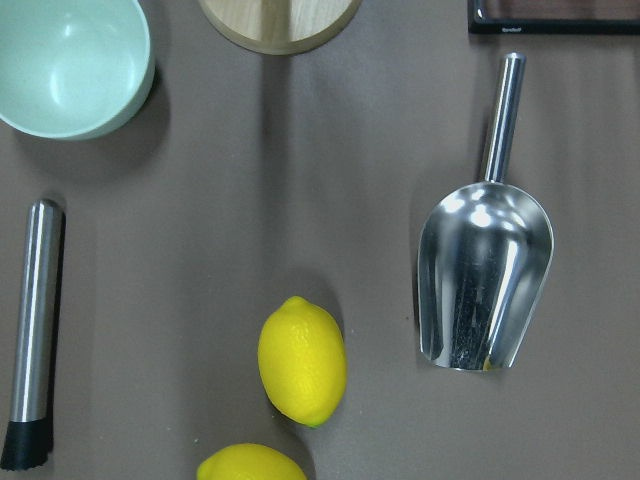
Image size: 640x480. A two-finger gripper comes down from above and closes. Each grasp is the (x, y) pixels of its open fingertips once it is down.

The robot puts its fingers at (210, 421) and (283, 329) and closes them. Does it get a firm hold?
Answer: No

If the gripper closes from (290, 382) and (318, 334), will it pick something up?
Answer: No

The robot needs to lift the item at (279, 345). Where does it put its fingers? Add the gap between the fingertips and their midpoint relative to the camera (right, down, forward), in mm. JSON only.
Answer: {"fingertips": [[247, 337], [361, 379]], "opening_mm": 90, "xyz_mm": [-13, 89, 345]}

